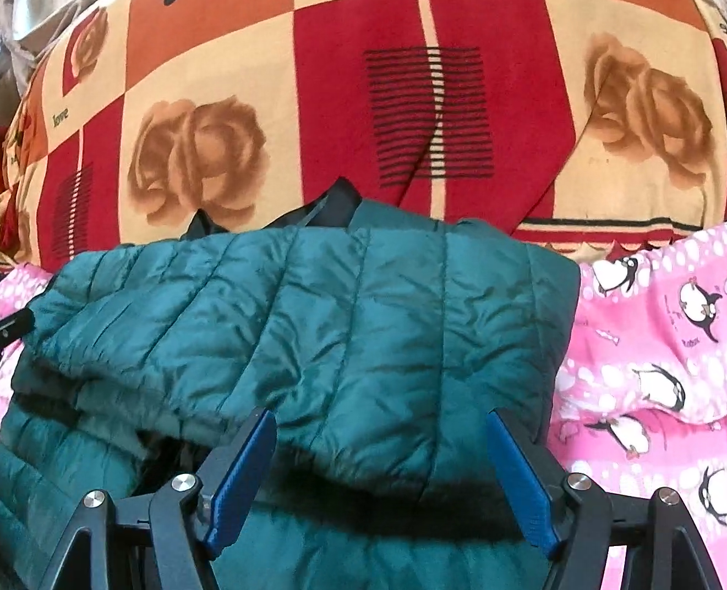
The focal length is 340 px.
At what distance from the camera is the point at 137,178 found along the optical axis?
0.329 meters

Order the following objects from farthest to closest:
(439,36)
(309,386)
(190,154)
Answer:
1. (190,154)
2. (439,36)
3. (309,386)

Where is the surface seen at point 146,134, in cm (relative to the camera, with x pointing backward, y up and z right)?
(-31.5, 20.0, -26.1)

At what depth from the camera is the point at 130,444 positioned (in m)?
0.153

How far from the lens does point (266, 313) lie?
0.179 meters

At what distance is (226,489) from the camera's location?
68mm

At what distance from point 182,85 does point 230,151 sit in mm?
120

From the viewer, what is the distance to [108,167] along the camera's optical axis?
342mm

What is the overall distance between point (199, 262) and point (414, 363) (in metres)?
0.157

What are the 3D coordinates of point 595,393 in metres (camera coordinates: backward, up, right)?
(-0.177, -0.061, 0.152)

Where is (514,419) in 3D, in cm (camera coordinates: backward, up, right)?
(-9.6, -3.9, 4.9)

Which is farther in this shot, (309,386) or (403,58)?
(403,58)

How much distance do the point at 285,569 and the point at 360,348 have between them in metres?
0.110

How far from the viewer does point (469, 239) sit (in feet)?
0.679

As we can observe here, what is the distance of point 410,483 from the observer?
4.48 inches

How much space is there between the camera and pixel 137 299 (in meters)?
0.178

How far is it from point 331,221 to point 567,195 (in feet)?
0.695

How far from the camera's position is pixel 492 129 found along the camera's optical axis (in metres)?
0.263

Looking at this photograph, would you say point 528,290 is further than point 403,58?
No

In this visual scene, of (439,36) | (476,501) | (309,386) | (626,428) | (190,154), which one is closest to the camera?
(476,501)

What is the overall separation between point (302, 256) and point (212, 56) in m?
0.282

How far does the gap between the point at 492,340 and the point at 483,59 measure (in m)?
0.263

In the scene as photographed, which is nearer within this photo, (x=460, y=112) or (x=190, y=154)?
(x=460, y=112)
